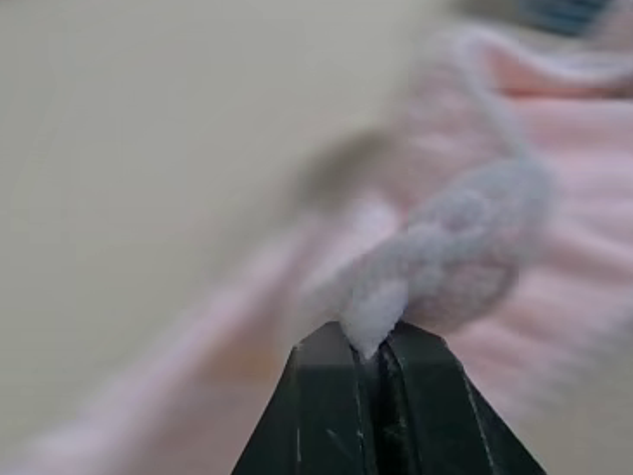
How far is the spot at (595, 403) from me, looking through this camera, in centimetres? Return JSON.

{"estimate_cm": 20.2}

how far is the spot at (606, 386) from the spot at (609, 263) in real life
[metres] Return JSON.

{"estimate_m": 0.057}

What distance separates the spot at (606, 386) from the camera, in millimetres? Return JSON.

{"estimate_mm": 208}

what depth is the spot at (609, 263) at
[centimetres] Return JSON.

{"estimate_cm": 24.9}

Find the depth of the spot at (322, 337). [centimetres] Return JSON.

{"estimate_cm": 8.5}

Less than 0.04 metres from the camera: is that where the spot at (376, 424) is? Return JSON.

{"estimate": false}

